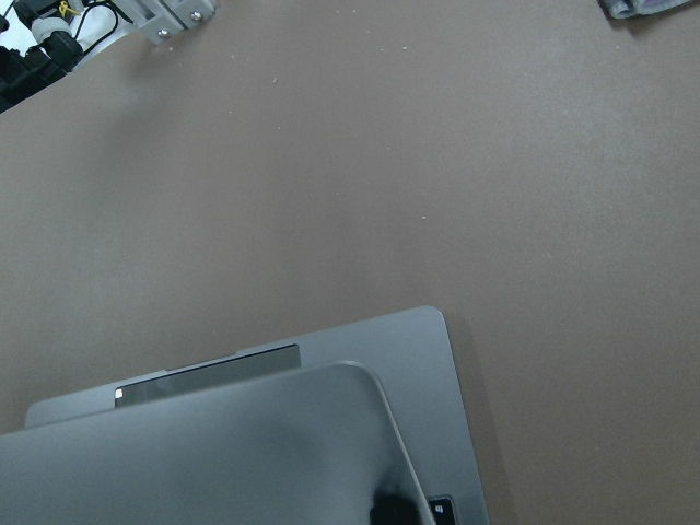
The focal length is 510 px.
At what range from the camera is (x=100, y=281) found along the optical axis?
38.1 cm

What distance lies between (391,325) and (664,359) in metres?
0.129

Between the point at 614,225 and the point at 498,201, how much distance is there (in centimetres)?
5.9

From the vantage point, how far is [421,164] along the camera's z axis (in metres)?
0.306

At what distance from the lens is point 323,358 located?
28.4cm

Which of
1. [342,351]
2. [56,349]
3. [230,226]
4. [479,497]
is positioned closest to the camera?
[479,497]

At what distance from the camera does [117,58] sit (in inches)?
17.99

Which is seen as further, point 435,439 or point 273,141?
point 273,141

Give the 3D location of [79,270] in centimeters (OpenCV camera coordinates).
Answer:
(-21.2, 0.8, 39.4)

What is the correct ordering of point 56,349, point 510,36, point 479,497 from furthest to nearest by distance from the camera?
point 56,349 > point 510,36 > point 479,497

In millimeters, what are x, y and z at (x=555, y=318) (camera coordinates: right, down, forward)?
(101, 29, 251)

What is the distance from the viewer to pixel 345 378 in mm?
273

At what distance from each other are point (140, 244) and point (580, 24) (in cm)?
32.7

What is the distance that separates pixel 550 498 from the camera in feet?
0.751

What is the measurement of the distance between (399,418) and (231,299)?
0.451ft

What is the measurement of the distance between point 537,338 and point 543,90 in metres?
0.143

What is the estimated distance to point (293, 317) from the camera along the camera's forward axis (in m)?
0.308

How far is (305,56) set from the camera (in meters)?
0.369

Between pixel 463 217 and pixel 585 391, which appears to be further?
pixel 463 217

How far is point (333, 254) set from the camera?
31.1 centimetres

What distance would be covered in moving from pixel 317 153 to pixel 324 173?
1.7 cm

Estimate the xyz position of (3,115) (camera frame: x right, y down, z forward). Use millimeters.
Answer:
(-349, -146, 505)

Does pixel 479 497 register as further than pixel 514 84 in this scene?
No
